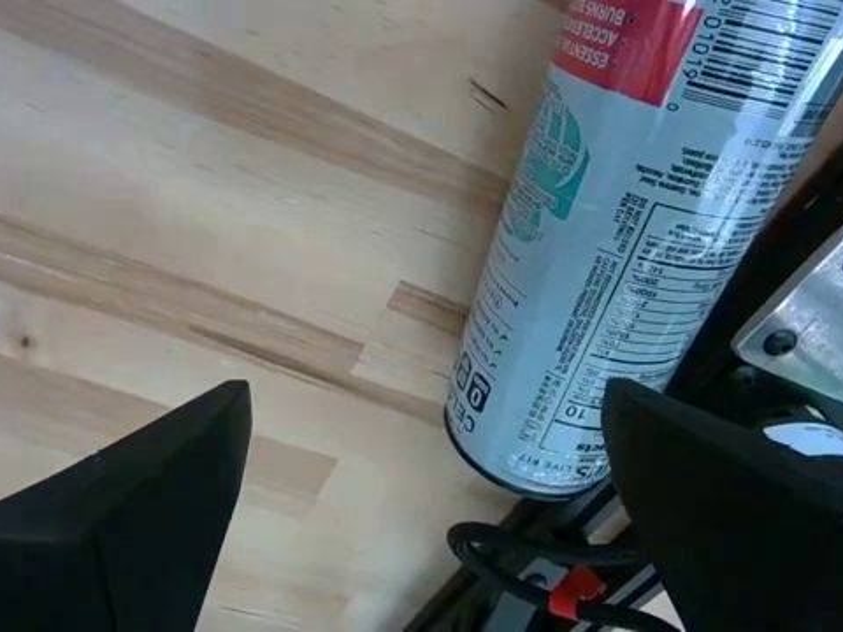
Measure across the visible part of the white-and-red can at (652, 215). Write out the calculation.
Real size ≈ 5.5 cm
Edges: (528, 141), (735, 266)
Size in the image = √((735 − 528)² + (266 − 141)²) = 242 px
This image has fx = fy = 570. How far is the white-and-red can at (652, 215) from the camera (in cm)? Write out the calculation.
Distance = focal length × real size ÷ size in the image = 570 × 5.5 ÷ 242 = 13.0 cm
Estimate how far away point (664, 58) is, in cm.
10.5
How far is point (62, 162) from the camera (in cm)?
17.5
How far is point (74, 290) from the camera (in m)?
0.202
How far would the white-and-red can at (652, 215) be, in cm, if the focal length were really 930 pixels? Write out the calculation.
Distance = focal length × real size ÷ size in the image = 930 × 5.5 ÷ 242 = 21.1 cm
